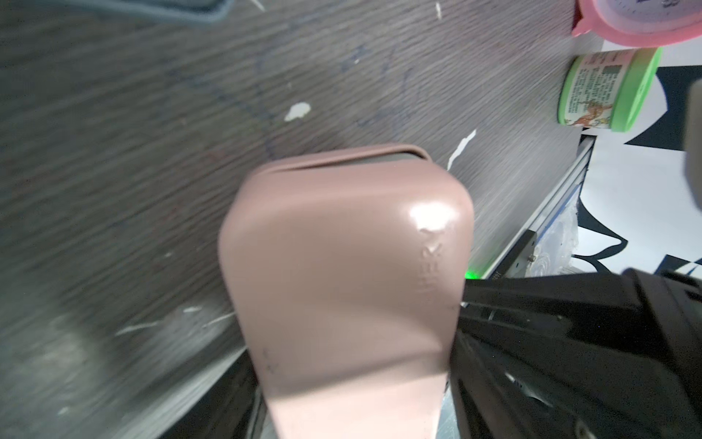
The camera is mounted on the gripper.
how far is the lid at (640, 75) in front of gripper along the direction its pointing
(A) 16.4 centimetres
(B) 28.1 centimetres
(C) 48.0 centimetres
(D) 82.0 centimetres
A
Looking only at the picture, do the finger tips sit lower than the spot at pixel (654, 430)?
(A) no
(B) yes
A
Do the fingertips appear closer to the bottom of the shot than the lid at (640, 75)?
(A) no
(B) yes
B
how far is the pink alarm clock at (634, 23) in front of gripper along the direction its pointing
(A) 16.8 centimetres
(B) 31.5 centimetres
A
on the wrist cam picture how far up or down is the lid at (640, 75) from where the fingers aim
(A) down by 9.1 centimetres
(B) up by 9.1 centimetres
B
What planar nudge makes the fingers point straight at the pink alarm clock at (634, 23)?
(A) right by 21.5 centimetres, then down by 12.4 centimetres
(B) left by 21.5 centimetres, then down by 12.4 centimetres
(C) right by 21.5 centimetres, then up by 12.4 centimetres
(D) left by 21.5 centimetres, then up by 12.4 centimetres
C
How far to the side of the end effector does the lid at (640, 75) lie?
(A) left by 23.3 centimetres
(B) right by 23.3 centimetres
B
